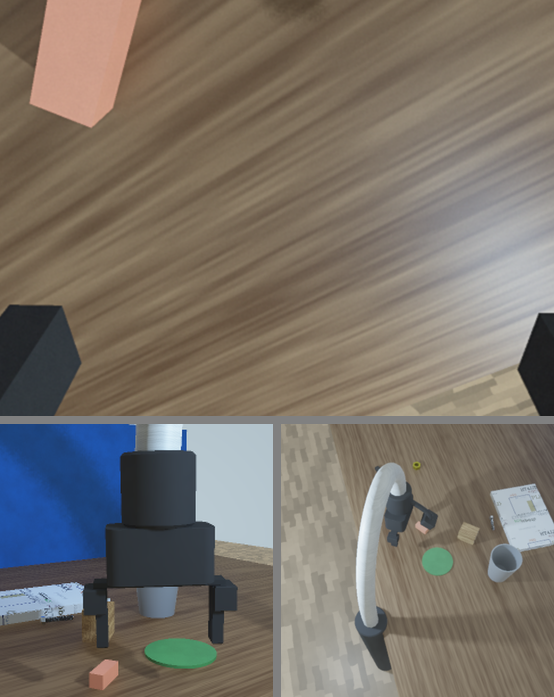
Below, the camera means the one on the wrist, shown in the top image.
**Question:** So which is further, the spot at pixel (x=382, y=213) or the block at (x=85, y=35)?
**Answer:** the spot at pixel (x=382, y=213)

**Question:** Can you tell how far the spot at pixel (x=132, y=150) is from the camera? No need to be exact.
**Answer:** 15 centimeters

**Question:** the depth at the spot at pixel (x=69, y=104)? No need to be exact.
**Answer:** 13 centimeters

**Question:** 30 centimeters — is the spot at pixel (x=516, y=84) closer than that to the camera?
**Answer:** yep

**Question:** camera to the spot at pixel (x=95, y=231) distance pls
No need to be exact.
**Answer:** 17 centimeters

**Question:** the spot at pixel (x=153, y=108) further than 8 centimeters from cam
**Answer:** yep

